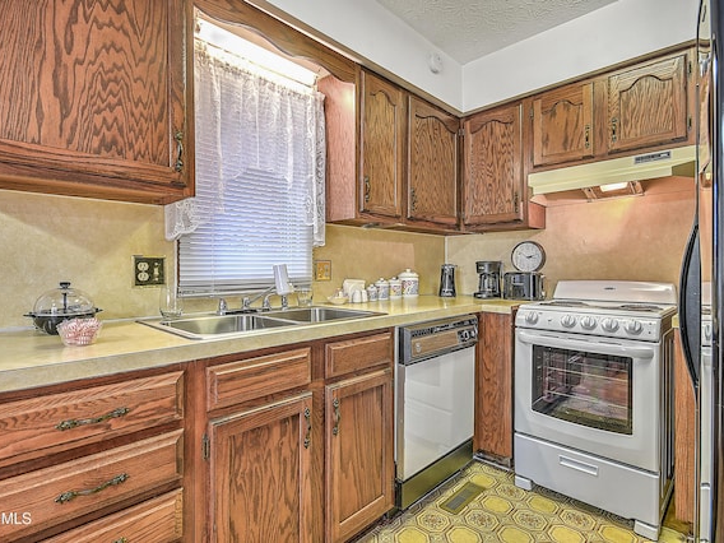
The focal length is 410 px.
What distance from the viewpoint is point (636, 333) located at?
1776 millimetres

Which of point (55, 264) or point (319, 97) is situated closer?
point (55, 264)

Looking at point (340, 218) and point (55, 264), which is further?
point (340, 218)

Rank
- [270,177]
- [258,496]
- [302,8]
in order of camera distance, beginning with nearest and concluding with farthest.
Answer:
1. [258,496]
2. [302,8]
3. [270,177]

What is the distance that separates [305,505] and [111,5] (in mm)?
1798

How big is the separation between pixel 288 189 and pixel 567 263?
6.05 feet

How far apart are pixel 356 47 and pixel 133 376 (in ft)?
5.87

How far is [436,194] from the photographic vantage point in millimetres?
2649

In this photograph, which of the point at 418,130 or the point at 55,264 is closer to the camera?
the point at 55,264

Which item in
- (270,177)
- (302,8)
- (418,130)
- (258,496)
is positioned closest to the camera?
(258,496)

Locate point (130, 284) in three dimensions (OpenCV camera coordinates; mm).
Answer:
(-936, 54, 1675)

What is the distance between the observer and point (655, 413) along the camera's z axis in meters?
1.74

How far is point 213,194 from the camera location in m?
1.86

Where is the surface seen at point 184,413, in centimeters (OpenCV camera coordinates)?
(-51, 41, 119)

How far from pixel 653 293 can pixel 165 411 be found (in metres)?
2.42

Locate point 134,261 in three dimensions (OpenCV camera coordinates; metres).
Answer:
(-0.93, -0.04, 1.68)

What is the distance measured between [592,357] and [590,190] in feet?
3.15

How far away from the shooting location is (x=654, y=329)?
1.74m

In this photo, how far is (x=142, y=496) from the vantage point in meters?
1.11

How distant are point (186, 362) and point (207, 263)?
0.80 metres

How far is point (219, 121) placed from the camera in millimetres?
1869

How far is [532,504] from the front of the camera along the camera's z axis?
2006mm

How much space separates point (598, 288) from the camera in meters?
2.40
